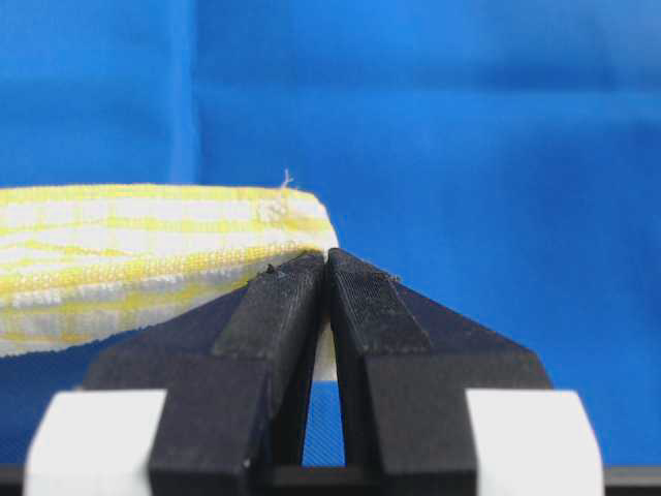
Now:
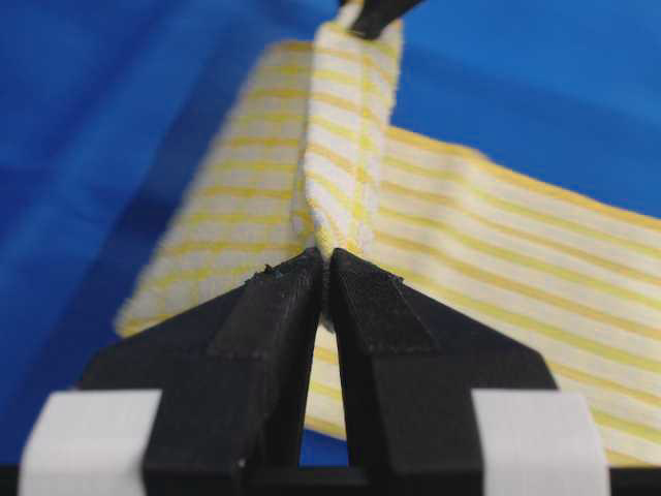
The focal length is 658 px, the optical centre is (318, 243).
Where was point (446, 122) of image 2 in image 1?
out of view
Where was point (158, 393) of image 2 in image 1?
on the gripper
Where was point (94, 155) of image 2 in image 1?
out of view
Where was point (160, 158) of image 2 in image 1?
out of view
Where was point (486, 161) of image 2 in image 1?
out of view
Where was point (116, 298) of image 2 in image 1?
out of view
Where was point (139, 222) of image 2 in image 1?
out of view
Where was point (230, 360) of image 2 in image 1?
on the gripper
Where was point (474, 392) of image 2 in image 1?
on the gripper
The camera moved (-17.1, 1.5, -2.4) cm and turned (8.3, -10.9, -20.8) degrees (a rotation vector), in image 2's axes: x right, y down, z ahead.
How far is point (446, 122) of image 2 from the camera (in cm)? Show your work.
In image 1: out of view, so can't triangulate
Depth ≈ 29.7 cm
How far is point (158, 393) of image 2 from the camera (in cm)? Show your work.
In image 1: it moves with the camera, so can't triangulate
Depth ≈ 7.6 cm
